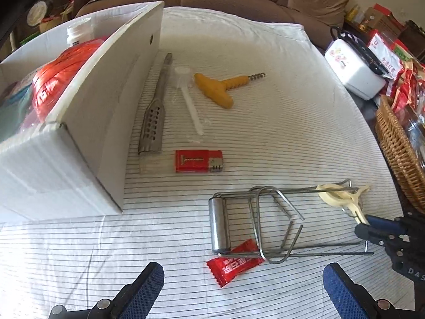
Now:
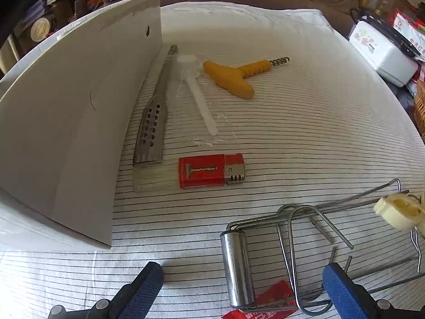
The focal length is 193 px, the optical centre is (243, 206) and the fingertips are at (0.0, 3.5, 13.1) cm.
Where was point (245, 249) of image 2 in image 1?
[225, 212]
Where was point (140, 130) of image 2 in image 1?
[144, 126]
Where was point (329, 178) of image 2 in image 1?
[286, 172]
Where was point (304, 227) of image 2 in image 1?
[269, 205]
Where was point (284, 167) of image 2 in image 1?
[252, 162]
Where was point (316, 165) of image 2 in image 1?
[277, 162]
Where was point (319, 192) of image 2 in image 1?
[278, 181]
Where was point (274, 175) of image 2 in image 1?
[245, 167]
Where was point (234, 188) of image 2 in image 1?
[215, 174]
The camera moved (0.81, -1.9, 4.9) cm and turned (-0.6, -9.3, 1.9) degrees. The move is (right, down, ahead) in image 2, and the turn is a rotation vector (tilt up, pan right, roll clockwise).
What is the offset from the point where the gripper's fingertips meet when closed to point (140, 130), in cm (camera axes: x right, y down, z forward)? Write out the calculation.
In image 1: (144, 126)
Lens distortion: too large to triangulate
Estimated depth ≈ 13.6 cm
Right of the camera ≈ -8.6 cm
Down from the camera ≈ -6.3 cm
From the fingertips = (right, down, depth) - fingertips = (-8.6, -6.3, 13.6) - (0.0, 3.5, 13.1) = (-8.6, -9.8, 0.5) cm
Would the fingertips close on that exact spot? no
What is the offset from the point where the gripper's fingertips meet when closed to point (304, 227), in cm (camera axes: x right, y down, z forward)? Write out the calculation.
In image 1: (269, 205)
Lens distortion: small
With the camera's turn undone = (269, 205) rotated by (0.6, 9.3, -1.9) degrees = (302, 201)
Disparity in y = 201 - 227 = -26 px
Pixels from centre = 201 - 206 = -5 px
Depth = (focal length * move down - pixels from centre * move ahead) / disparity = (193 * (-1.9) - (-5) * 4.9) / (-26) = (-366.7 - (-24.5)) / (-26) = -342.2 / (-26) = 13.2 cm
Right of the camera = (x - centre x) * depth / focal length = (304 - 243) * 13.2 / 193 = 4.2 cm
Down from the camera = (y - centre y) * depth / focal length = (227 - 206) * 13.2 / 193 = 1.4 cm
From the fingertips = (right, down, depth) - fingertips = (4.2, 1.4, 13.2) - (0.0, 3.5, 13.1) = (4.2, -2.1, 0.1) cm
Would the fingertips close on that exact spot? no
